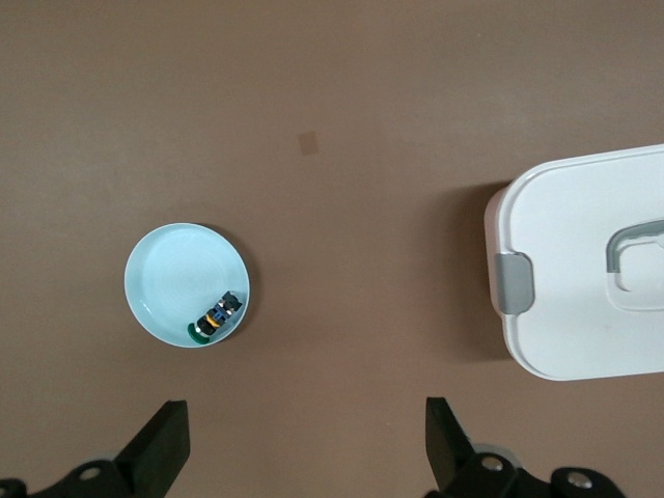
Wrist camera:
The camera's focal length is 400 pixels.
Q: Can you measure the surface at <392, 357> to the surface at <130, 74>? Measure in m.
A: 0.550 m
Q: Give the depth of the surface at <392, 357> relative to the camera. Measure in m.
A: 0.595 m
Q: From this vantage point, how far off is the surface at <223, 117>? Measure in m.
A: 0.558 m
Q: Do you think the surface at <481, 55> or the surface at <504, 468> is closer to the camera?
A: the surface at <504, 468>
